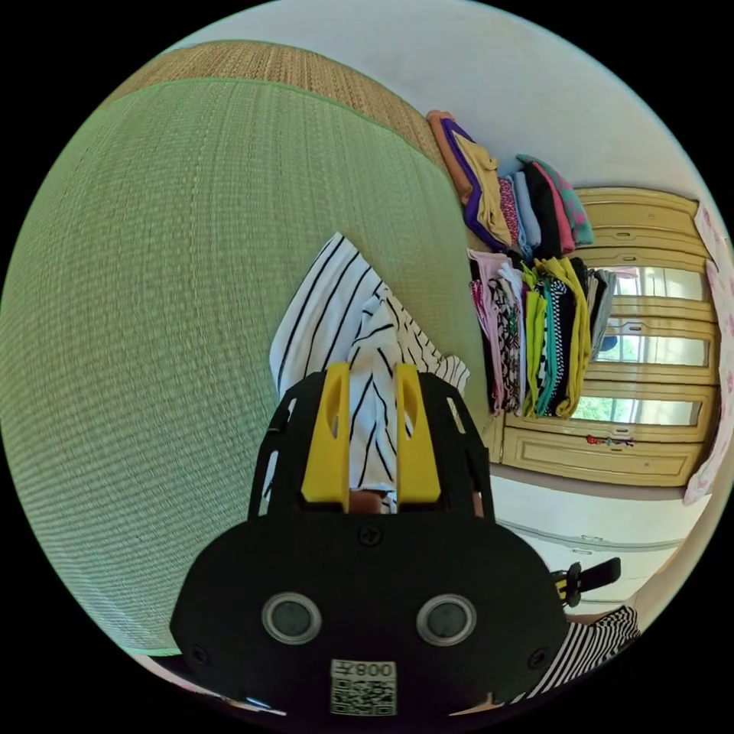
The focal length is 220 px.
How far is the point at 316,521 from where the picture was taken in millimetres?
50

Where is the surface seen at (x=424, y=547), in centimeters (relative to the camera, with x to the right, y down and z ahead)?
(1.5, 4.5, 4.4)

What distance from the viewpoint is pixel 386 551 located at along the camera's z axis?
4.4 centimetres

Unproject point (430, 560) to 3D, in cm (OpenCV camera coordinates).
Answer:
(1.6, 4.7, 4.1)

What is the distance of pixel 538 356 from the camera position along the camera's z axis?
21.39 inches

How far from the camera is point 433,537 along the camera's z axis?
0.046 m

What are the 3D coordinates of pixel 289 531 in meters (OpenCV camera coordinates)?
(-0.022, 0.043, 0.047)

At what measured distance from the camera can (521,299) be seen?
22.22 inches

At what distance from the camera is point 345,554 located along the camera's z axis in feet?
0.141

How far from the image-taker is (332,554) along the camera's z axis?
0.043 metres

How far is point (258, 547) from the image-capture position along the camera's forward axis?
4.2 centimetres

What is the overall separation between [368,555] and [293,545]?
0.020 metres

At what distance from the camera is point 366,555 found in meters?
0.043
